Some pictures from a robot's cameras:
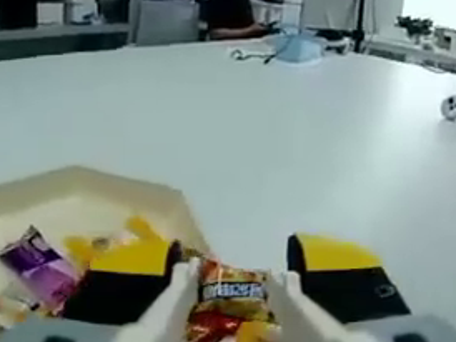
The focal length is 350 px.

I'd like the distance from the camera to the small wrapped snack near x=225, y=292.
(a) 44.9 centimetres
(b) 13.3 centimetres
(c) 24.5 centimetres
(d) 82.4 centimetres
b
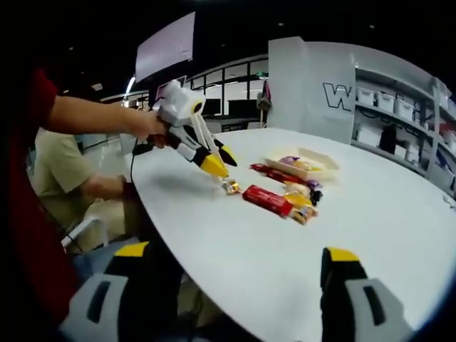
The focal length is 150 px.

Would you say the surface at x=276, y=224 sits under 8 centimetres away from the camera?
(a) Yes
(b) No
b
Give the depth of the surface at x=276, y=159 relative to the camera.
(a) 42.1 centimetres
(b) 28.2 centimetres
a
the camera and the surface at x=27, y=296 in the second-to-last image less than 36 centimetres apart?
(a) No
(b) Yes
b
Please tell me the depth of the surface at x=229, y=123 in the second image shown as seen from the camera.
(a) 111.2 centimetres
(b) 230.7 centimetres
b
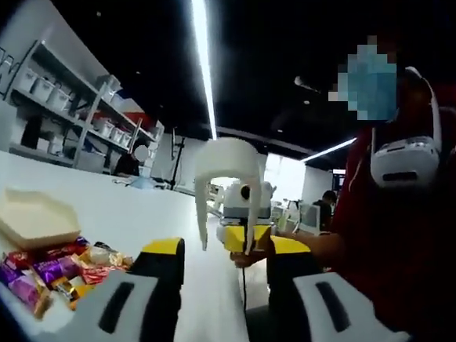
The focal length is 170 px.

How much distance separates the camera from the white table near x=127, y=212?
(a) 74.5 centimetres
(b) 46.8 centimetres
b
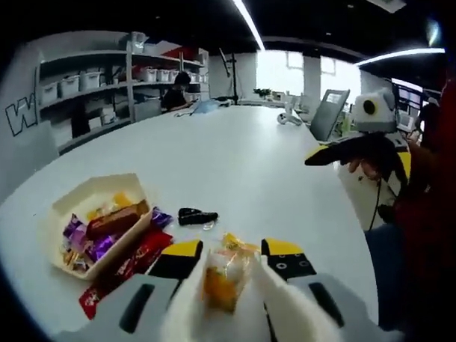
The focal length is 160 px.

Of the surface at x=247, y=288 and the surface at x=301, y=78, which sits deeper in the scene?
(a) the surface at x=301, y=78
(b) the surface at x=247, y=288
a
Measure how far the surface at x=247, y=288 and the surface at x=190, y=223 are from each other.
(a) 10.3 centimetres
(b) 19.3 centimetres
a
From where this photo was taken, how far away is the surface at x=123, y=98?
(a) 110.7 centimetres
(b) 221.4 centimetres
b
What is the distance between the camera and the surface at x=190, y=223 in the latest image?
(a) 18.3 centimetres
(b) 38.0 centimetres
a
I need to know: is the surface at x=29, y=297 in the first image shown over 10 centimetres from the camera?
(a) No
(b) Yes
b
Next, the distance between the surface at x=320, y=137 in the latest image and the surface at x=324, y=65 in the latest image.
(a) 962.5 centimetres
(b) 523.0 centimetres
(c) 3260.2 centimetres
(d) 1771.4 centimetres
b
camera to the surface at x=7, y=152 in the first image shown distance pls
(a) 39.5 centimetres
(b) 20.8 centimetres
a
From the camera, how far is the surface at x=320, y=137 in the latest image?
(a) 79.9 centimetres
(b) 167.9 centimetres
a
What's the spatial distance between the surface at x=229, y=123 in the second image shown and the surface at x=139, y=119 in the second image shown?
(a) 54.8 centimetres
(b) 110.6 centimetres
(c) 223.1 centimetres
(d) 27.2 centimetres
c
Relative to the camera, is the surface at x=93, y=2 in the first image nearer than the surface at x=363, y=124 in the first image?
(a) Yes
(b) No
b
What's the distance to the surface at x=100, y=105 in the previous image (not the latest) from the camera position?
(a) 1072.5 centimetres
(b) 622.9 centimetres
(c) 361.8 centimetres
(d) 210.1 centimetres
d
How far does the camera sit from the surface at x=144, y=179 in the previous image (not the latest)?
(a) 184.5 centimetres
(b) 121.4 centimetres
b
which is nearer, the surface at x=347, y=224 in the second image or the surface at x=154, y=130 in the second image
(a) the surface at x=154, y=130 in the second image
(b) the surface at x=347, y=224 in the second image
b
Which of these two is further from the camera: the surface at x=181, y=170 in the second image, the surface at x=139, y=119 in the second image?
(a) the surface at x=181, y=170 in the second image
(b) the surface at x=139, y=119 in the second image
a
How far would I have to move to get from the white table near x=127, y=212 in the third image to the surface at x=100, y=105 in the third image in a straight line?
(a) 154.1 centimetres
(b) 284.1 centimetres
b
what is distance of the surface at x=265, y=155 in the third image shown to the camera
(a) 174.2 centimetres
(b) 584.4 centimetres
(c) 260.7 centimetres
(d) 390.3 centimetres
b
